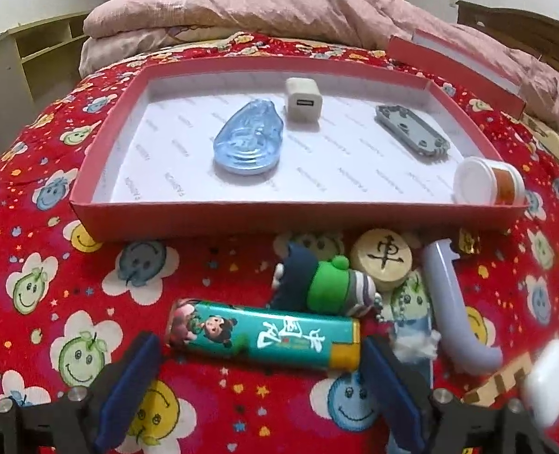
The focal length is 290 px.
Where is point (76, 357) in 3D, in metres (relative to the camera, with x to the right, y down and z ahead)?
(-0.093, 0.058, 0.096)

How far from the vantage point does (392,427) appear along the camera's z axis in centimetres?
7.0

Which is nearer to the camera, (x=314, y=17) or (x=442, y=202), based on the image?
(x=442, y=202)

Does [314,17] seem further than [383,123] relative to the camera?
Yes

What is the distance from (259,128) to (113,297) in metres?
0.135

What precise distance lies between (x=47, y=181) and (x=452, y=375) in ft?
0.927

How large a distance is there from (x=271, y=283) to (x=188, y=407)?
0.067 meters

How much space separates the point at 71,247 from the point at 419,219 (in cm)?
19.0

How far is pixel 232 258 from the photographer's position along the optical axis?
0.135m

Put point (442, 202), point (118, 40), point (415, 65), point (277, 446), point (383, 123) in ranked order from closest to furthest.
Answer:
point (277, 446) < point (442, 202) < point (383, 123) < point (415, 65) < point (118, 40)

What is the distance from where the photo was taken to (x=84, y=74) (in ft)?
1.933

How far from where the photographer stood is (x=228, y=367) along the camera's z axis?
0.105 metres

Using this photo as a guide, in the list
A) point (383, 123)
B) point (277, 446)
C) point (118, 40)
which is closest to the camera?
point (277, 446)

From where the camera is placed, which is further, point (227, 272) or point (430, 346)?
point (227, 272)

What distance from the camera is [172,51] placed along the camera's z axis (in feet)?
1.446

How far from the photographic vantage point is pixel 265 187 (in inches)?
6.40

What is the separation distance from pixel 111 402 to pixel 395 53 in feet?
1.991

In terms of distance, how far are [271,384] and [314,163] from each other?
0.131m

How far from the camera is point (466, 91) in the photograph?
0.319 meters

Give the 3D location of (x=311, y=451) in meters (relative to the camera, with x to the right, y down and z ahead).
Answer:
(0.015, 0.087, 0.085)

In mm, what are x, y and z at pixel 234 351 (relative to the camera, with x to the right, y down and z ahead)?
(-17, 48, 102)

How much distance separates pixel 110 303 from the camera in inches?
4.51

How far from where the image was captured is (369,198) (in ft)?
0.543
